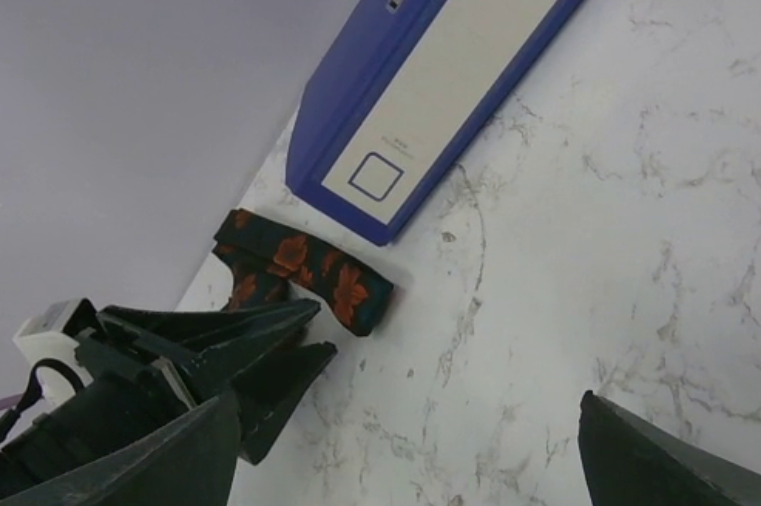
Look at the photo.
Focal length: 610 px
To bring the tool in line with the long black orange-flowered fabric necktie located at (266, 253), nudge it left.
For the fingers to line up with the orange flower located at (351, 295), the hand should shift 3 cm to the left.
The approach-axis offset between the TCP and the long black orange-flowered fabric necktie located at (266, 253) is 29 cm.
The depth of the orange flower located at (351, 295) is 35 cm.
